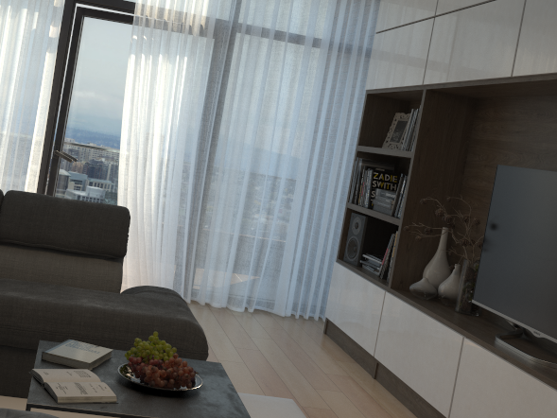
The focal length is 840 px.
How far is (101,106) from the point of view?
610cm

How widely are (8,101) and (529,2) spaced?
3532 millimetres

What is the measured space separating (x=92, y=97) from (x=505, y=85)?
10.6ft

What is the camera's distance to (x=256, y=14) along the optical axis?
5833 mm

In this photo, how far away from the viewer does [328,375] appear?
4.76 m

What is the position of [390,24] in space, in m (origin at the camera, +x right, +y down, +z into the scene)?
(0.72, -1.20, 5.44)

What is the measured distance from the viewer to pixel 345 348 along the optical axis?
17.8 feet

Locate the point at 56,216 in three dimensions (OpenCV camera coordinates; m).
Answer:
(-1.11, 0.04, 4.13)

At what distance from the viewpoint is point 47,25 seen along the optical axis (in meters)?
5.65

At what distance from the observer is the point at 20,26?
561 cm

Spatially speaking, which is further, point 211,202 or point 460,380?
point 211,202

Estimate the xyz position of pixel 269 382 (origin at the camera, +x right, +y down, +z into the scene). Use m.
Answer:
(-0.05, 0.90, 4.40)

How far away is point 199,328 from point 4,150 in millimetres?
2635

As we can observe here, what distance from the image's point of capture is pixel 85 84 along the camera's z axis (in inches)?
239

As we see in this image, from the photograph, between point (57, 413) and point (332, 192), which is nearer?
point (57, 413)

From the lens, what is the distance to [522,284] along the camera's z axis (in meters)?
3.85

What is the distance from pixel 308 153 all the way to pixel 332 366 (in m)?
1.67

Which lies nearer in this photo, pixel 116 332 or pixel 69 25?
pixel 116 332

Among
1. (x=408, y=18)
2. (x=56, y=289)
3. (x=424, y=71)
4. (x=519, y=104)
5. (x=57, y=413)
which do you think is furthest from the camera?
(x=408, y=18)

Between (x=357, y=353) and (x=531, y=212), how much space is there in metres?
1.73

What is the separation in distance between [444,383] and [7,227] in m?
2.21

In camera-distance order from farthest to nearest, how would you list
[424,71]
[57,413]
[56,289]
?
[424,71] > [56,289] > [57,413]

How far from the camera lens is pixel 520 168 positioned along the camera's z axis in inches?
158
